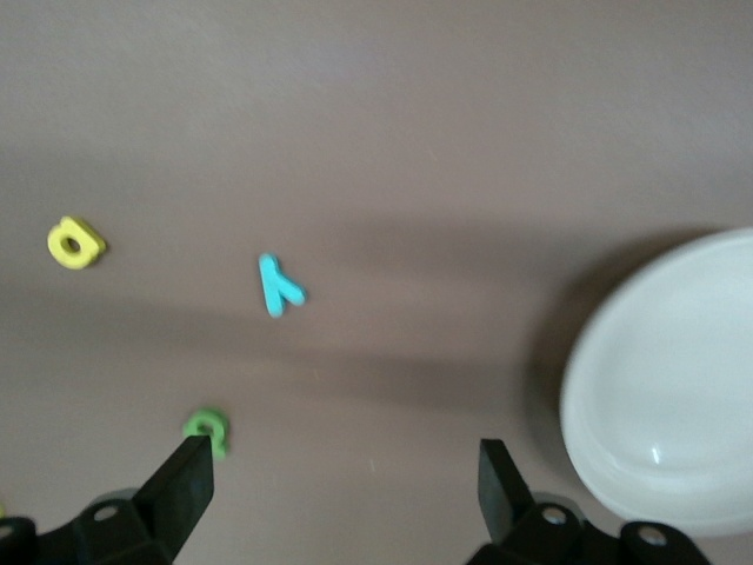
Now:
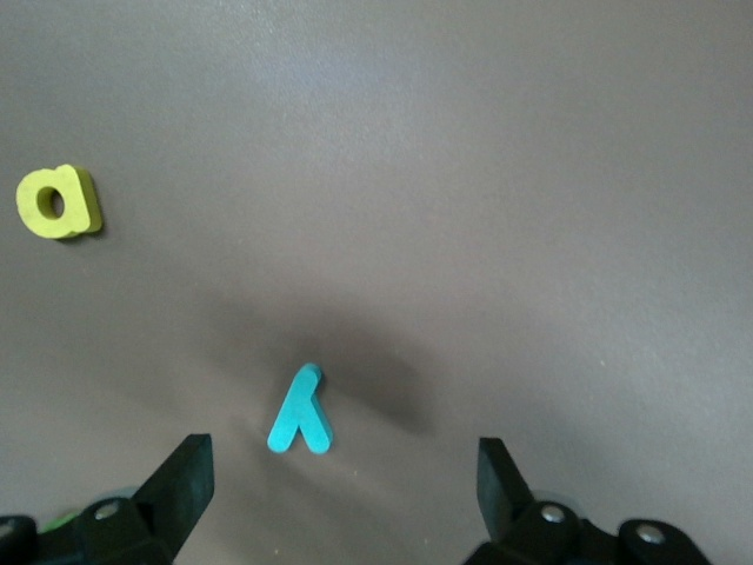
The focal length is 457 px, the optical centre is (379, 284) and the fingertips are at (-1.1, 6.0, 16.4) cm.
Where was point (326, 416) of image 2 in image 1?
[293, 278]
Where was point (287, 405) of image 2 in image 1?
[265, 282]
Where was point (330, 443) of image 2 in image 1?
[304, 295]
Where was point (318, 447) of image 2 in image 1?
[297, 300]
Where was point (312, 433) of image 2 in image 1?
[289, 293]
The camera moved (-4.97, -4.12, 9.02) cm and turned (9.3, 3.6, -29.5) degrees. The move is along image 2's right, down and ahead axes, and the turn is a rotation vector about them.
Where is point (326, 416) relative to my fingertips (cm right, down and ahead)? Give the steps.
In image 1: (293, 278)
Lens distortion: small
Corrected for the turn = (293, 278) rotated by (-9.3, -3.6, 29.5) degrees = (259, 300)
Parallax in y = 300 − 416 = -116 px
Pixels from centre = 300 − 284 = 16 px
Depth = (focal length × move down − pixels from centre × move ahead) / parallax = (457 × (-4.12) − 16 × 9.02) / (-116) = (-1882.84 − 144.32) / (-116) = -2027.16 / (-116) = 17.5 cm
Right of the camera = (x − centre x) × depth / focal length = (326 − 379) × 17.5 / 457 = -2.0 cm
Down from the camera = (y − centre y) × depth / focal length = (416 − 284) × 17.5 / 457 = 5.1 cm
From the fingertips = (right, down, depth) − fingertips = (-2.0, 5.1, 17.5) − (-1.1, 6.0, 16.4) = (-0.9, -0.9, 1.1) cm
Between the fingers? maybe
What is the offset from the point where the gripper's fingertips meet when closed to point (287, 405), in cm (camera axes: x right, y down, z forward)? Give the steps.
In image 1: (265, 282)
Lens distortion: small
Corrected for the turn = (265, 282) rotated by (-9.3, -3.6, 29.5) degrees = (232, 289)
Parallax in y = 289 − 405 = -116 px
Pixels from centre = 289 − 284 = 5 px
Depth = (focal length × move down − pixels from centre × move ahead) / parallax = (457 × (-4.12) − 5 × 9.02) / (-116) = (-1882.84 − 45.1) / (-116) = -1927.94 / (-116) = 16.6 cm
Right of the camera = (x − centre x) × depth / focal length = (287 − 379) × 16.6 / 457 = -3.3 cm
Down from the camera = (y − centre y) × depth / focal length = (405 − 284) × 16.6 / 457 = 4.4 cm
From the fingertips = (right, down, depth) − fingertips = (-3.3, 4.4, 16.6) − (-1.1, 6.0, 16.4) = (-2.2, -1.6, 0.2) cm
Between the fingers? maybe
